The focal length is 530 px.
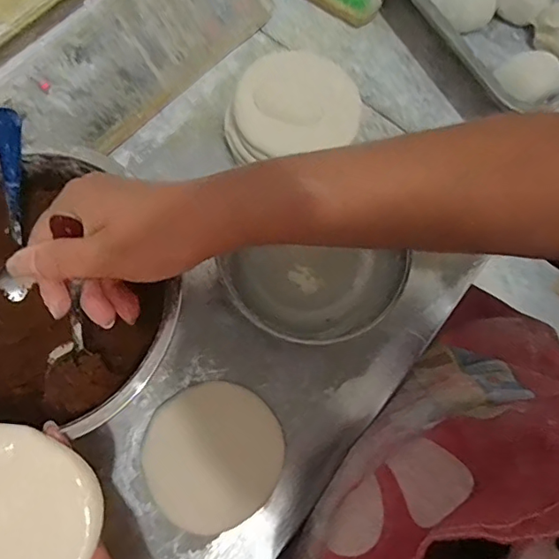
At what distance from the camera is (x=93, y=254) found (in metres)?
0.27

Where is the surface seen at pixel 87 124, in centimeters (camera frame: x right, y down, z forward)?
(-16.4, -13.2, 43.4)

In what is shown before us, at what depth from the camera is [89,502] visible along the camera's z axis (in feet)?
0.93

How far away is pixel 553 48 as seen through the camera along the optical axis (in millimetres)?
501

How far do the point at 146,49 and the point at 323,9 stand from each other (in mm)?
185

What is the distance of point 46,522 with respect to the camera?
0.28 metres

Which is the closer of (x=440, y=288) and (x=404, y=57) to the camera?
(x=440, y=288)

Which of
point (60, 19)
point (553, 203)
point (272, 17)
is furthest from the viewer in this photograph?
point (272, 17)

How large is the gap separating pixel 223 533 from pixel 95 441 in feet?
0.39

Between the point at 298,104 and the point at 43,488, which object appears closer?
the point at 43,488

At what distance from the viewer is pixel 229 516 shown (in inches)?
15.86

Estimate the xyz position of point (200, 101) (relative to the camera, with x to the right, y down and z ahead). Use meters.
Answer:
(-0.074, -0.165, 0.478)

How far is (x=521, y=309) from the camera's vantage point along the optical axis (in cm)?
60.0

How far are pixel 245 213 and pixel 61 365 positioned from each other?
7.06 inches

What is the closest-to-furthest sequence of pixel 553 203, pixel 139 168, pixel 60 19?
pixel 553 203 < pixel 60 19 < pixel 139 168

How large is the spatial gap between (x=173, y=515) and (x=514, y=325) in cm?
34.6

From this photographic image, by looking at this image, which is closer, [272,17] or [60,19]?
[60,19]

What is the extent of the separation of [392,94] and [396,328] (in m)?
0.22

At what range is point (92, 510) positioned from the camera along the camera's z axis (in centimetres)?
28.2

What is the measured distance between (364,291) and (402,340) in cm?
7.2

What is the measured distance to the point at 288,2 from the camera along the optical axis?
510 mm

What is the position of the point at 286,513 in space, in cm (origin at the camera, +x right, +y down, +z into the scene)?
(0.5, 18.0, 41.4)

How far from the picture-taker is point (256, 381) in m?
0.43
